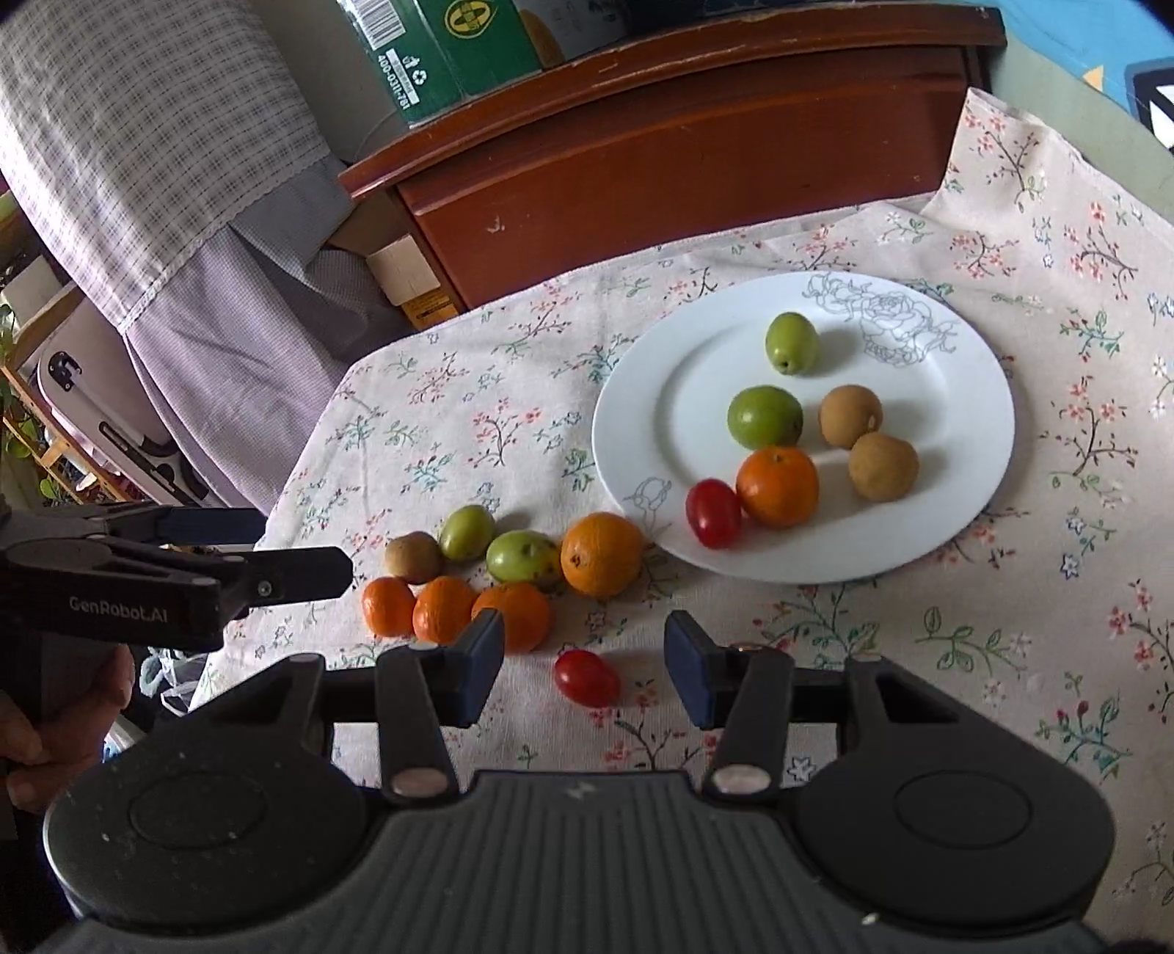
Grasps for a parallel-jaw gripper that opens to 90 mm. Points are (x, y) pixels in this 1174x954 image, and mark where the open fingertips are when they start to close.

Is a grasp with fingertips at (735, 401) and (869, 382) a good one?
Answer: No

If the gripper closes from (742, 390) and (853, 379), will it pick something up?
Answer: No

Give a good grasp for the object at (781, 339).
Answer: [[750, 366], [840, 354]]

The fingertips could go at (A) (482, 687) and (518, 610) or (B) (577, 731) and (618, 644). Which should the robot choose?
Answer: B

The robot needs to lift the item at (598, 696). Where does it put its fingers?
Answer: [[578, 737], [605, 636]]

